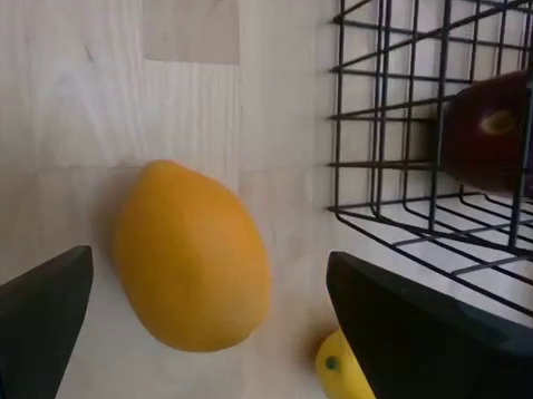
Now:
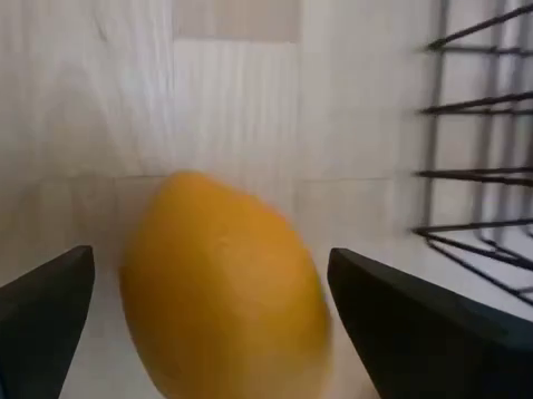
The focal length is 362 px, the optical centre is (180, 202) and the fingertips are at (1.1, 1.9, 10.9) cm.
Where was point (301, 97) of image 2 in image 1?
[242, 106]
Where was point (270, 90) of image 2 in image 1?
[218, 101]
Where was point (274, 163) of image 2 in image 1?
[223, 157]
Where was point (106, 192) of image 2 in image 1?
[94, 180]
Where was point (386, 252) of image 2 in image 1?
[308, 224]
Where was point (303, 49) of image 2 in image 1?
[242, 70]
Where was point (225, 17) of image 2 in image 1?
[184, 44]
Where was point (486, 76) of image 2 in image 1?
[373, 92]
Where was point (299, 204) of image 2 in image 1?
[243, 190]
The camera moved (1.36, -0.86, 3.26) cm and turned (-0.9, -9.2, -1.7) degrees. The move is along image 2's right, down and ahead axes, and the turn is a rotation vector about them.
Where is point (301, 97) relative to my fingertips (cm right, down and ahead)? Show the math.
Match in image 1: (242, 106)
Lens distortion: small
Without the rotation = (242, 106) rotated by (0.9, 9.2, 1.7) degrees = (308, 98)
Parallax in x = 308 - 301 = 7 px, too small to triangulate
Estimated depth ≈ 13.4 cm
Right of the camera = (x - centre x) * depth / focal length = (301 - 180) * 13.4 / 362 = 4.5 cm
Down from the camera = (y - centre y) * depth / focal length = (97 - 202) * 13.4 / 362 = -3.9 cm
From the fingertips = (right, down, depth) - fingertips = (4.5, -3.9, 13.4) - (1.1, 1.9, 10.9) = (3.4, -5.8, 2.5) cm
Would the fingertips close on that exact spot? no
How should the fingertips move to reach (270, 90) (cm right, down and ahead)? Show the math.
Match in image 1: (218, 101)
Lens distortion: small
Without the rotation = (218, 101) rotated by (0.9, 9.2, 1.7) degrees = (282, 94)
Parallax in x = 282 - 270 = 12 px
Pixels from centre = 282 - 180 = 102 px
Depth = (focal length * move right - pixels from centre * move ahead) / parallax = (362 * 1.36 - 102 * 3.26) / 12 = (492.32 - 332.52) / 12 = 159.8 / 12 = 13.3 cm
Right of the camera = (x - centre x) * depth / focal length = (270 - 180) * 13.3 / 362 = 3.3 cm
Down from the camera = (y - centre y) * depth / focal length = (90 - 202) * 13.3 / 362 = -4.1 cm
From the fingertips = (right, down, depth) - fingertips = (3.3, -4.1, 13.3) - (1.1, 1.9, 10.9) = (2.2, -6.0, 2.4) cm
Would the fingertips close on that exact spot? no
